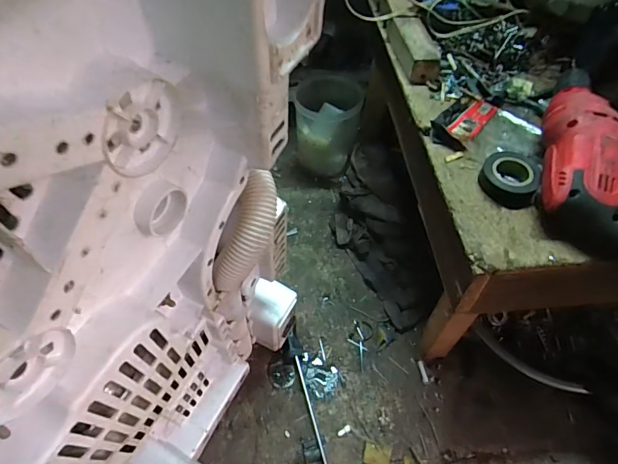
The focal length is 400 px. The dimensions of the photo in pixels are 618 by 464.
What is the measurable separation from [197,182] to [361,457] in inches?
18.85

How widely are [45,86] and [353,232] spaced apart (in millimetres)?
637

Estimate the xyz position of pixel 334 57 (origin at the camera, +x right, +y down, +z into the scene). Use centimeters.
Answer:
(6.4, -43.7, 101.0)

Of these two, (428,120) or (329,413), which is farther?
(329,413)

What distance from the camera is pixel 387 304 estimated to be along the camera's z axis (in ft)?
2.35

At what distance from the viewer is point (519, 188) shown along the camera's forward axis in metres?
0.42

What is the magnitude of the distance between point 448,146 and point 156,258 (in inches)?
13.97

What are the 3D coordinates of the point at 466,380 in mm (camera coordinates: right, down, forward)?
(252, 239, 646)

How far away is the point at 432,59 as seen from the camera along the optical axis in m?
0.54

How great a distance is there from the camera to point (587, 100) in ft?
1.42

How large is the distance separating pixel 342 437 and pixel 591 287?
0.39 meters

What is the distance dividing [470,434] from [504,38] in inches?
22.45

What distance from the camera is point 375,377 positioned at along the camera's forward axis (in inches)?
25.51

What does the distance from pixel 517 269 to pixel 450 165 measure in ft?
0.46

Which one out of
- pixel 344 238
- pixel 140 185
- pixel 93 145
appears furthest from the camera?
pixel 344 238

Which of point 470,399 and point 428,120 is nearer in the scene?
point 428,120

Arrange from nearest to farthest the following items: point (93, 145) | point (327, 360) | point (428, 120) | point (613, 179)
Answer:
point (93, 145) → point (613, 179) → point (428, 120) → point (327, 360)

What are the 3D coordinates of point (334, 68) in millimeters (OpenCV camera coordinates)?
(65, -412, 1017)

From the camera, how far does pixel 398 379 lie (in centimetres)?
64.7

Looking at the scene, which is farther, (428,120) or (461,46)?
(461,46)

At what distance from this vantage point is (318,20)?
0.733 feet

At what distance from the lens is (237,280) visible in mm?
376

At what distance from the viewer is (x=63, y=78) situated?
0.18 m
